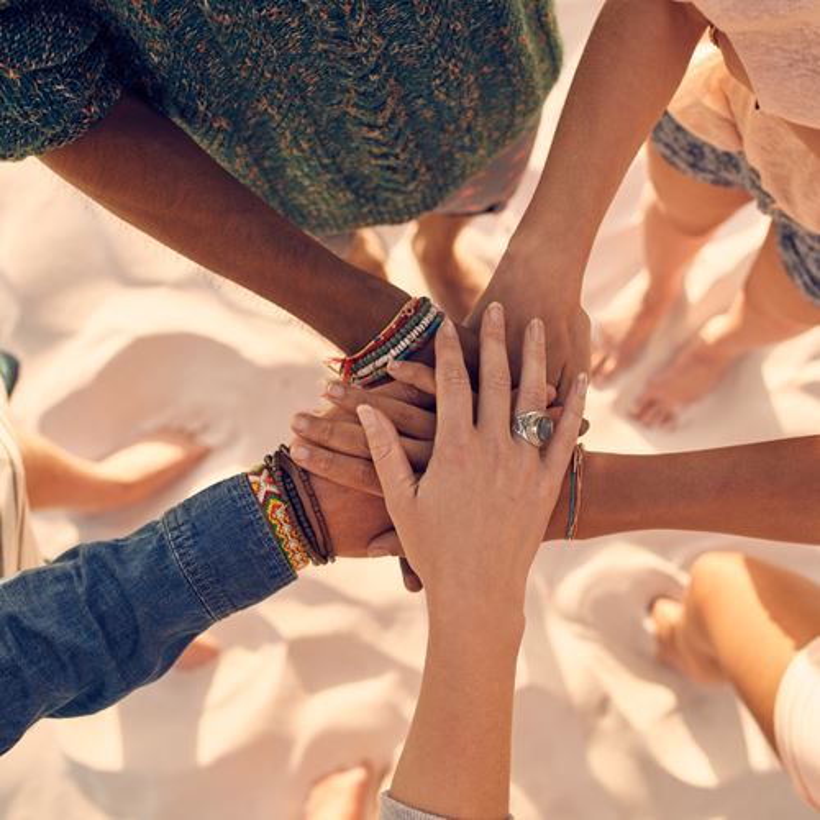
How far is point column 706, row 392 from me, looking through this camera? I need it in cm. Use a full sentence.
Point column 706, row 392 appears at a camera distance of 125.9cm.
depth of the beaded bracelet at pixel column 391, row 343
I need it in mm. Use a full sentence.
From the viewpoint of this photo, the beaded bracelet at pixel column 391, row 343 is 863mm away.
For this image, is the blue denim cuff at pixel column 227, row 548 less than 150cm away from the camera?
yes
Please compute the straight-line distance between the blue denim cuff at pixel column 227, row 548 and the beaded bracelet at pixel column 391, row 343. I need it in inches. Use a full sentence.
The 3D distance between the blue denim cuff at pixel column 227, row 548 and the beaded bracelet at pixel column 391, row 343 comes to 6.8in.
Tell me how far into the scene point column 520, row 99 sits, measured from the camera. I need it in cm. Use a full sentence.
The z-distance from the camera to point column 520, row 99 is 92.5cm.
